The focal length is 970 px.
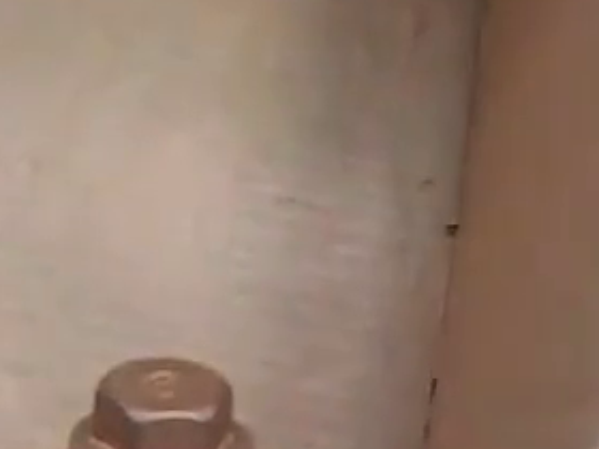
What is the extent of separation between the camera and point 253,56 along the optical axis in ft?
0.565

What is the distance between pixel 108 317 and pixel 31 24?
0.178 ft

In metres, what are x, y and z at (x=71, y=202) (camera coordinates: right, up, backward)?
(-0.039, 0.004, -0.164)

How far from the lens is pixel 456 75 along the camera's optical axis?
0.175 metres

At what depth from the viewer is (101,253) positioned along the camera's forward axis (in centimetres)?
16.2

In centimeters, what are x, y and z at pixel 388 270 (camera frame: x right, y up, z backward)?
(1.5, -0.8, -16.5)

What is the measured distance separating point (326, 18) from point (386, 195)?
3.4cm

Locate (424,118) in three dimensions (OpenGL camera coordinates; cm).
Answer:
(2.2, 1.8, -17.2)

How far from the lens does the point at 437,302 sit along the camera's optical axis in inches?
6.46

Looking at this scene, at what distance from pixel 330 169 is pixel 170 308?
37 millimetres

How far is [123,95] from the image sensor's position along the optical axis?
0.170 meters

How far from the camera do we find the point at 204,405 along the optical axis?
10.9 centimetres

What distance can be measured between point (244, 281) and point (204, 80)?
0.119 ft

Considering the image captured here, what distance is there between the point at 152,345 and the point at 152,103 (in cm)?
4.2

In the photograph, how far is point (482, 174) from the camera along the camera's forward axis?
15.8cm

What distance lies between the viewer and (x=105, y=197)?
0.165m

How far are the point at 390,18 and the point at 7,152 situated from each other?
0.233ft

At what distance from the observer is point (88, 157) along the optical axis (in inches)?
6.56
